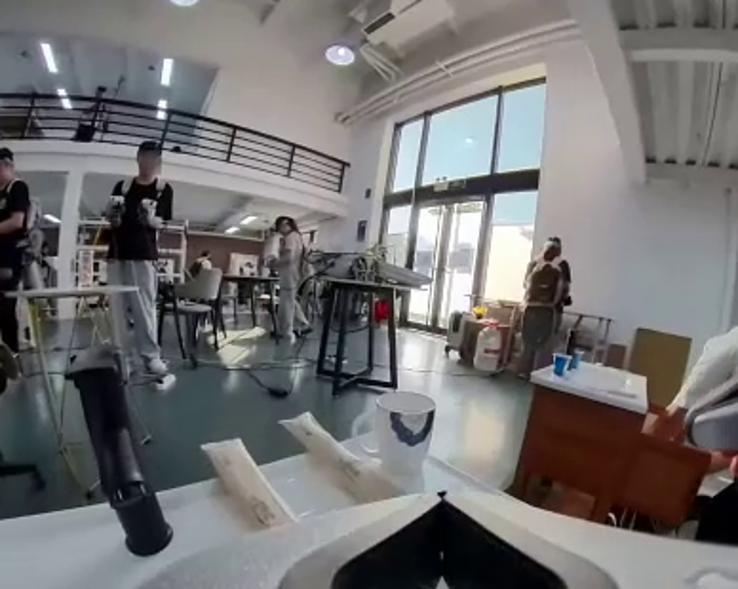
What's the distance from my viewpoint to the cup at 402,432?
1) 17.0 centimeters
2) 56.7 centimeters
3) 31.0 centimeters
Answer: 3)
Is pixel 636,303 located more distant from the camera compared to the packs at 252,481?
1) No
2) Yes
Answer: 2)
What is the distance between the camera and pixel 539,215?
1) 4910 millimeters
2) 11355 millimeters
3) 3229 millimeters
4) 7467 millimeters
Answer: 3)
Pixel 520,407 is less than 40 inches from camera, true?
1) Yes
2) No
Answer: 2)
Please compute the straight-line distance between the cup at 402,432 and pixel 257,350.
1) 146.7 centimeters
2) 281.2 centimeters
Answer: 2)
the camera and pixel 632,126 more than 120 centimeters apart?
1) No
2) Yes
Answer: 2)
